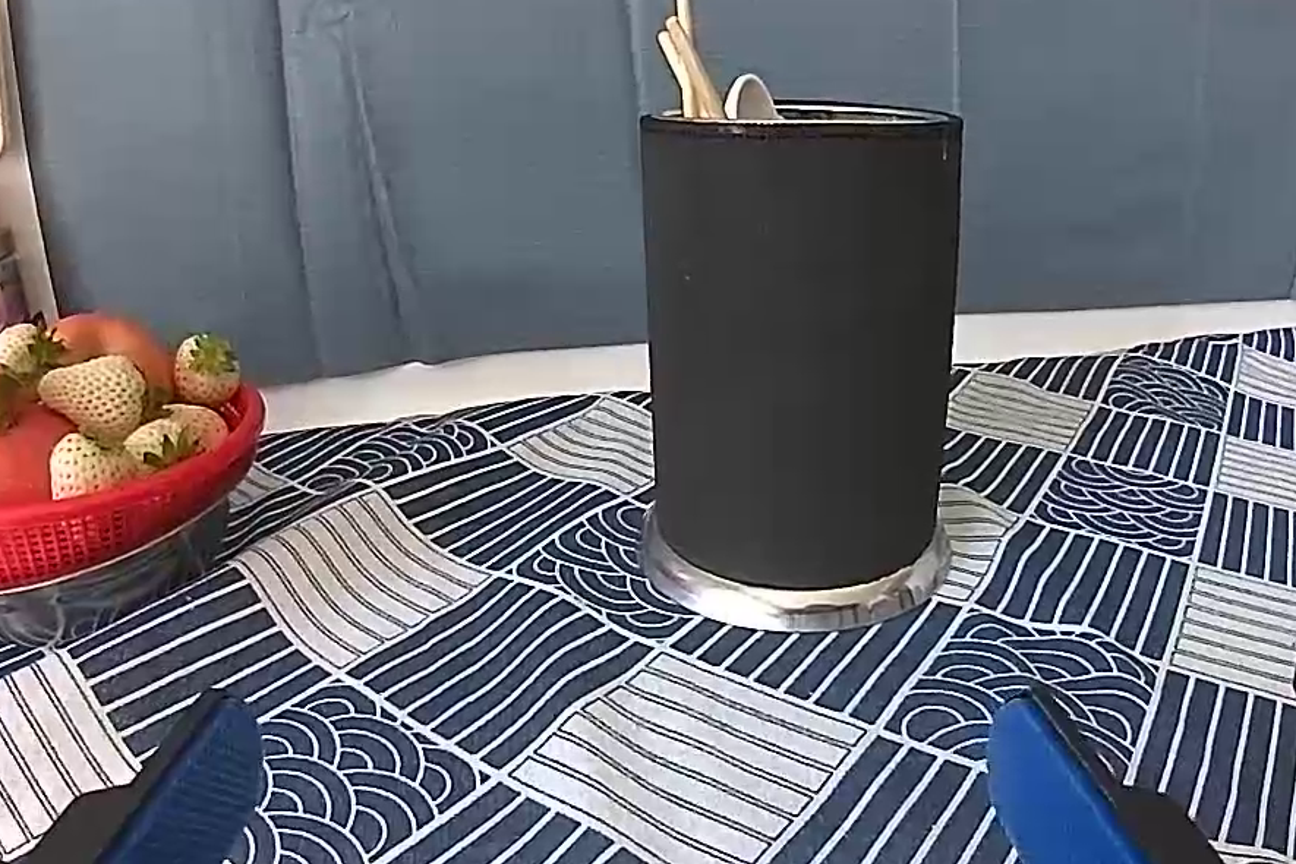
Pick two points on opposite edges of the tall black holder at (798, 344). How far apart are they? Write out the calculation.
Actual size ≈ 9.9 cm
Opposite edges: (650, 366), (949, 366)
Size in pixels = 949 - 650 = 299 px
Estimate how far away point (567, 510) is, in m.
0.37
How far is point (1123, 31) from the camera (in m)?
0.49
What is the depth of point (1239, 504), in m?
0.34
